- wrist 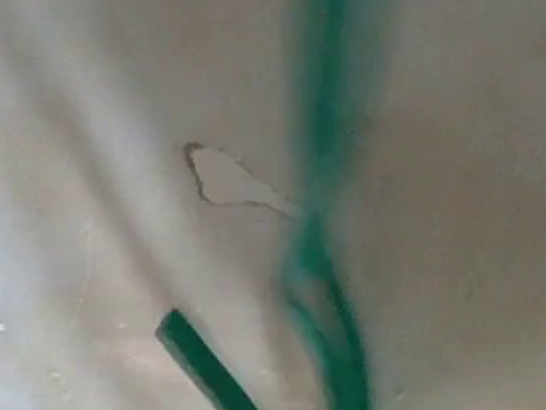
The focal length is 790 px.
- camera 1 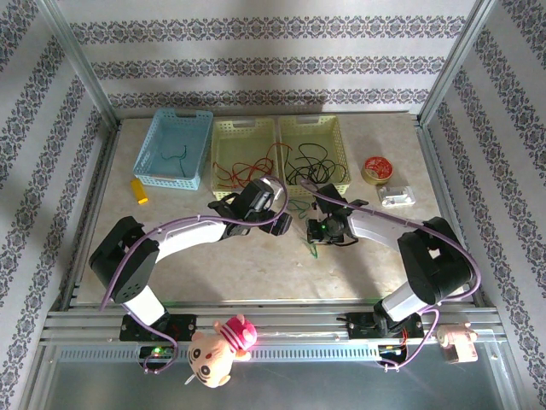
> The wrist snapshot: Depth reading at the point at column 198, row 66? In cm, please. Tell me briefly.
About 9.5 cm from the camera.
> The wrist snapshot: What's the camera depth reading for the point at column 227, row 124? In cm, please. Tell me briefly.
Depth: 9.5 cm.
